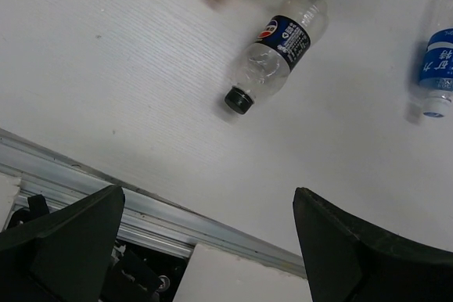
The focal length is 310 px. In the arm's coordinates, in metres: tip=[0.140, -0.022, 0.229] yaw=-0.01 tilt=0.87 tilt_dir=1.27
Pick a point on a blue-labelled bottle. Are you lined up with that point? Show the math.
Blue-labelled bottle: pixel (447, 70)
Going straight down, the gripper lands at: (154, 160)
Offset right in the image ≈ 0.381 m
Offset up in the image ≈ 0.117 m
Image right, in the arm's axes = (cos(yaw), sin(yaw)) = (cos(-0.01), sin(-0.01)) = (1.000, -0.010)
Image up, in the arm's axes = (-sin(yaw), cos(yaw)) = (0.010, 1.000)
Move = offset right × image right + offset up × image up = 0.381 × (1.000, -0.010) + 0.117 × (0.010, 1.000) = (0.382, 0.113) m
New position = tip + move = (0.140, -0.022) + (0.382, 0.113) = (0.522, 0.091) m
Length of the move = √(0.382² + 0.113²) = 0.398 m
Lined up (within 0.02 m)? 0.398 ≥ 0.02, so no
